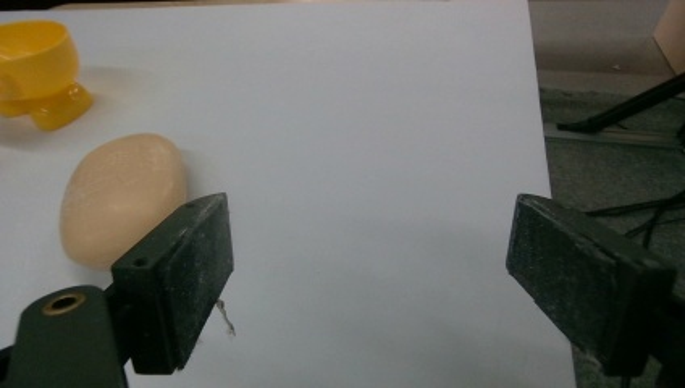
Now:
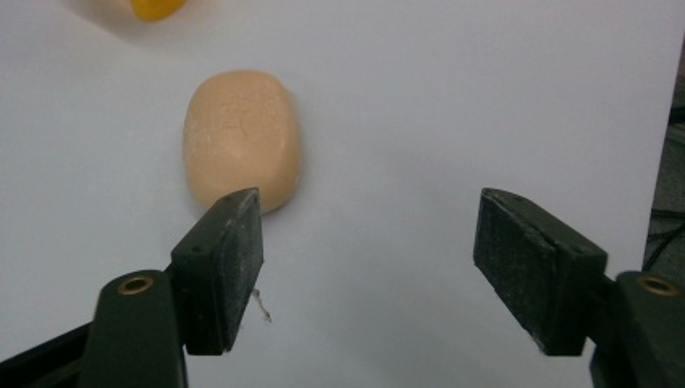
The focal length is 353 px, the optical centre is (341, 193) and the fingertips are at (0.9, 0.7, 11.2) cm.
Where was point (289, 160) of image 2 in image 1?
[173, 195]
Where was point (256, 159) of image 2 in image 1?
[132, 200]
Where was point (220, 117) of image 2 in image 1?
[96, 174]
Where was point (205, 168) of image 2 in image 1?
[78, 223]
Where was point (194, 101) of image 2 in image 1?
[75, 171]
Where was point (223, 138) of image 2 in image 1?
[97, 190]
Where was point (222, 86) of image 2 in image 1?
[103, 151]
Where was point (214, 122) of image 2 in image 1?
[89, 180]
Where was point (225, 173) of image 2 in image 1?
[98, 222]
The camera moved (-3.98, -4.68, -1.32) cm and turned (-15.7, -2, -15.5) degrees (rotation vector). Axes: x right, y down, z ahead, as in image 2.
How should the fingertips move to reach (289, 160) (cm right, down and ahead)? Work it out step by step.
Match in image 1: (173, 195)
Lens distortion: small
Corrected for the turn = (173, 195) rotated by (15.7, 2, 15.5) degrees = (198, 52)
Disparity in y = 52 − 160 = -108 px
Pixels from centre = 52 − 193 = -141 px
Depth = (focal length × move down − pixels from centre × move ahead) / disparity = (353 × (-4.68) − (-141) × (-1.32)) / (-108) = (-1652.04 − 186.12) / (-108) = -1838.16 / (-108) = 17.0 cm
Right of the camera = (x − centre x) × depth / focal length = (289 − 341) × 17.0 / 353 = -2.5 cm
Down from the camera = (y − centre y) × depth / focal length = (160 − 193) × 17.0 / 353 = -1.6 cm
From the fingertips = (right, down, depth) − fingertips = (-2.5, -1.6, 17.0) − (0.9, 0.7, 11.2) = (-3.4, -2.3, 5.8) cm
If I closed now, would that point be between the fingertips? no
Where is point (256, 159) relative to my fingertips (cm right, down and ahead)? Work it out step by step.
Match in image 1: (132, 200)
Lens distortion: small
Corrected for the turn = (132, 200) rotated by (15.7, 2, 15.5) degrees = (157, 46)
Disparity in y = 46 − 159 = -113 px
Pixels from centre = 46 − 193 = -147 px
Depth = (focal length × move down − pixels from centre × move ahead) / disparity = (353 × (-4.68) − (-147) × (-1.32)) / (-113) = (-1652.04 − 194.04) / (-113) = -1846.08 / (-113) = 16.3 cm
Right of the camera = (x − centre x) × depth / focal length = (256 − 341) × 16.3 / 353 = -3.9 cm
Down from the camera = (y − centre y) × depth / focal length = (159 − 193) × 16.3 / 353 = -1.6 cm
From the fingertips = (right, down, depth) − fingertips = (-3.9, -1.6, 16.3) − (0.9, 0.7, 11.2) = (-4.8, -2.3, 5.1) cm
If I closed now, would that point be between the fingertips? no
